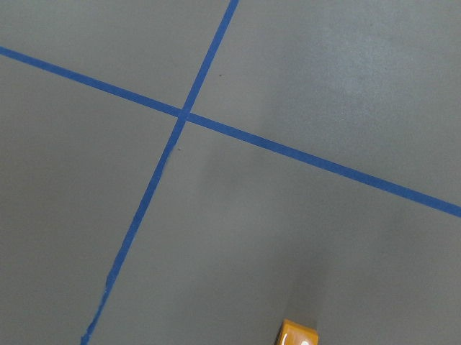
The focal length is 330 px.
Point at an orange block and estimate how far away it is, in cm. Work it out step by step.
Pixel: (296, 334)
Endpoints: (277, 332), (317, 332)
Size in pixels = 317 - 277 = 40 px
Real size ~ 3.6 cm
Depth = focal length * real size / size in pixels = 330 * 3.6 / 40 = 29.7 cm
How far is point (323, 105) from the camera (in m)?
0.355
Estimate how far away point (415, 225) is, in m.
0.322
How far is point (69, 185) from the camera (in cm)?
37.5
